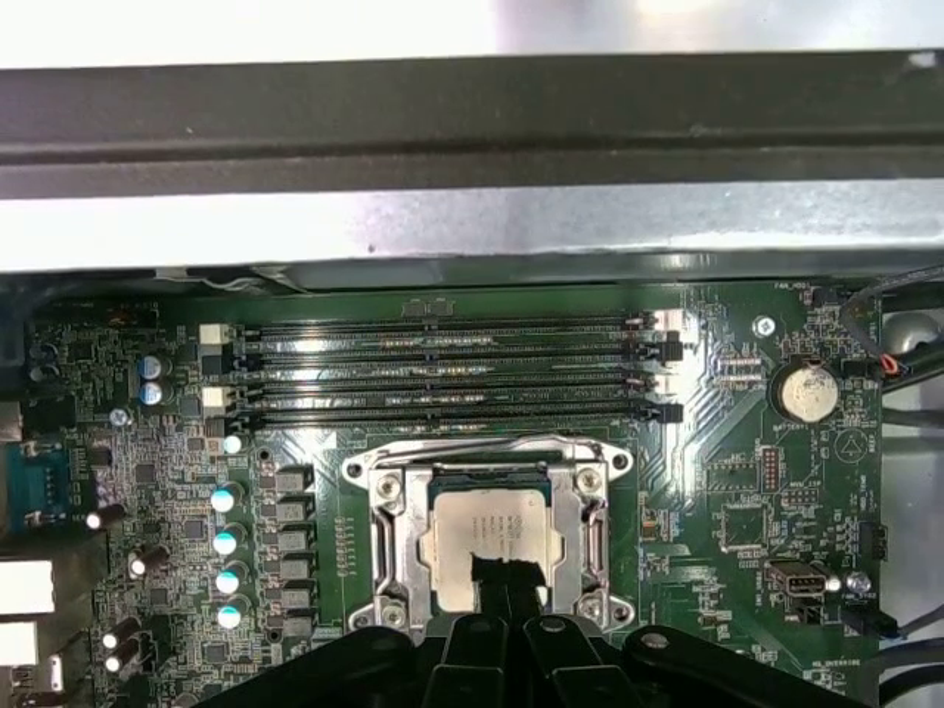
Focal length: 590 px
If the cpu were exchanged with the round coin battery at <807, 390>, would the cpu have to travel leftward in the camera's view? no
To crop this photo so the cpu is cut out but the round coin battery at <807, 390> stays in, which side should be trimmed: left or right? left
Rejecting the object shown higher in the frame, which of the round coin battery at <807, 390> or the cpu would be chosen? the cpu
